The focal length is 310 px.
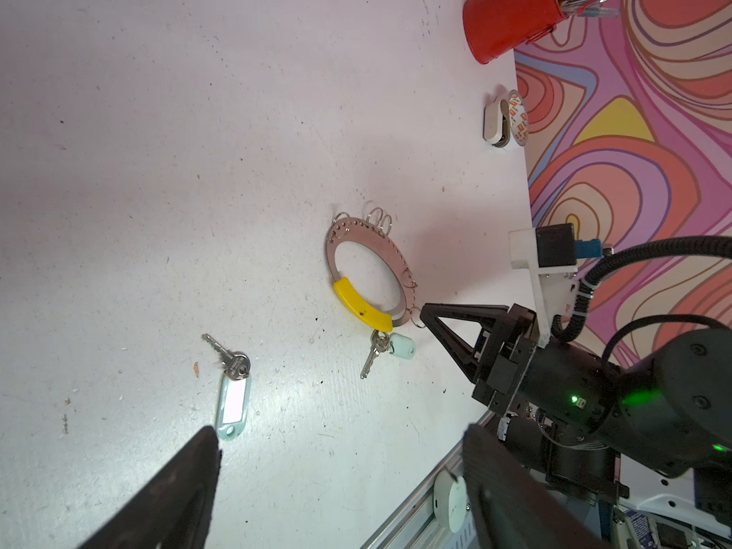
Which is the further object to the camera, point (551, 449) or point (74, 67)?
point (551, 449)

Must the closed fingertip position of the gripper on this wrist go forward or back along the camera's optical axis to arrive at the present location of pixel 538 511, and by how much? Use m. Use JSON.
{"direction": "back", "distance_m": 0.028}

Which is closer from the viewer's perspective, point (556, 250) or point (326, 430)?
point (556, 250)

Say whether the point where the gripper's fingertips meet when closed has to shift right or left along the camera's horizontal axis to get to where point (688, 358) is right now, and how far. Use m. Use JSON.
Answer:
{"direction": "right", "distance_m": 0.190}

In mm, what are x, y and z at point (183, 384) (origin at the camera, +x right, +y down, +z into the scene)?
(-122, 68, 197)

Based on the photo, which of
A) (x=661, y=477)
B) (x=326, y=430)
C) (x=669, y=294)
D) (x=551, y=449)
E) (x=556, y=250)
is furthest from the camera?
(x=669, y=294)

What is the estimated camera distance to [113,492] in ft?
0.56

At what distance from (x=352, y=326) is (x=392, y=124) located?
21.9cm

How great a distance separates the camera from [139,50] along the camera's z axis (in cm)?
18.2

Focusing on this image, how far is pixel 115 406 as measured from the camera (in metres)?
0.17

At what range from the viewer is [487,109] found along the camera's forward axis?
514mm

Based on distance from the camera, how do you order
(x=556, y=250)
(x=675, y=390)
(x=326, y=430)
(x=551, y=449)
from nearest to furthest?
(x=675, y=390)
(x=556, y=250)
(x=326, y=430)
(x=551, y=449)

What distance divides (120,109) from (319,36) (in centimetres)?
19.2

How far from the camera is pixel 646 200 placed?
23.23 inches

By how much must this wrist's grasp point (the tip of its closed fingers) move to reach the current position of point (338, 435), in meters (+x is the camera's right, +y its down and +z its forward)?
(-0.018, 0.091, 0.193)

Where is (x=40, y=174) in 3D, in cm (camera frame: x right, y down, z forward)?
(-17.5, -5.0, 15.0)

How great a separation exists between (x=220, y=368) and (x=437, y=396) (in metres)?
0.28

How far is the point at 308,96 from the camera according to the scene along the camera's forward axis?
0.27 meters

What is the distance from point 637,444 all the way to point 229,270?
0.31 meters

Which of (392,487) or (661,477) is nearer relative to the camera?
(392,487)

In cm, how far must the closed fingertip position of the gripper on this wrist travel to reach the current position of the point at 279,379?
16.7

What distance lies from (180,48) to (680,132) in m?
0.73

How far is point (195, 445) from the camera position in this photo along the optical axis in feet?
0.26

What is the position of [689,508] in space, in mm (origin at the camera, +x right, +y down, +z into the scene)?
(344, 234, 362)

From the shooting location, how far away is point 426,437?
0.38 meters

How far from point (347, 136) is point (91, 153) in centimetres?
20.9

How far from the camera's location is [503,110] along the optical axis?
0.51 m
